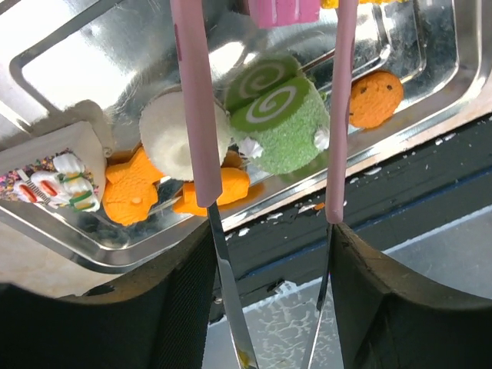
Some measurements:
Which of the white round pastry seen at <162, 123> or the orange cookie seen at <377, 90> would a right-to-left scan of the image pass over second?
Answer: The white round pastry
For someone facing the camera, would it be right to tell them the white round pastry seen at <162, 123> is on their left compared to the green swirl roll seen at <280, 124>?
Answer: No
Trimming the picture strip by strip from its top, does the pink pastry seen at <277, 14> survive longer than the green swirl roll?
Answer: No
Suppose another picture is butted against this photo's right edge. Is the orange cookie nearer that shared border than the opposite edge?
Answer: Yes
